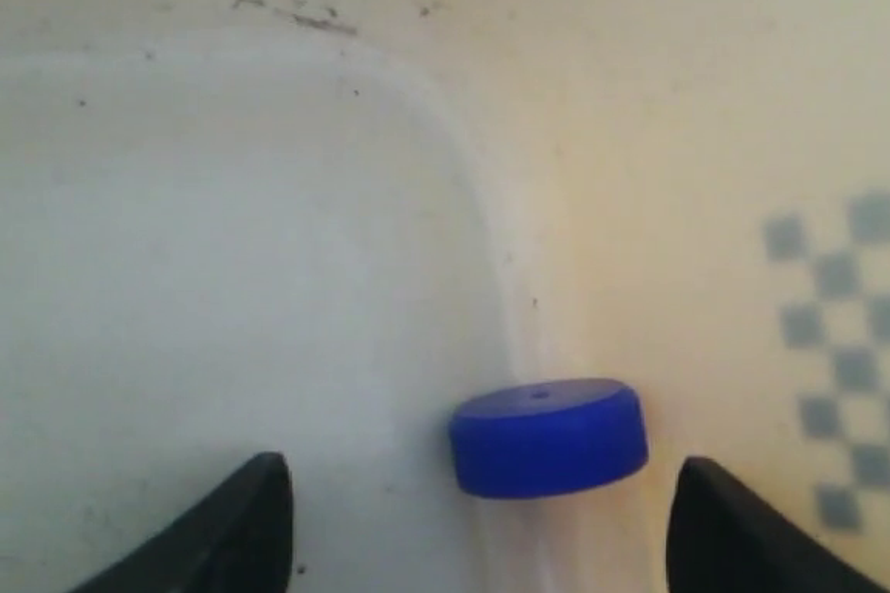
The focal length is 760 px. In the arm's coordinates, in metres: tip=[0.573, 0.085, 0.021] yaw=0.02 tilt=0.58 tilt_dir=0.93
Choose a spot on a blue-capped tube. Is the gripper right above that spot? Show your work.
Blue-capped tube: pixel (549, 437)
Where the gripper would land: (455, 495)
Error right in the image: about 0.006 m
Error up in the image: about 0.012 m
Image right, in the arm's axes = (cos(yaw), sin(yaw)) = (cos(0.02), sin(0.02)) = (1.000, 0.020)
Image up, in the arm's axes = (-sin(yaw), cos(yaw)) = (-0.020, 1.000)
Move = error right * image right + error up * image up = 0.006 * (1.000, 0.020) + 0.012 * (-0.020, 1.000) = (0.006, 0.012) m
Goal = tip + move = (0.573, 0.085) + (0.006, 0.012) = (0.579, 0.097) m
Distance to move = sqrt(0.006^2 + 0.012^2) = 0.013 m
Lined up (within 0.02 m)? 0.013 < 0.02, so yes
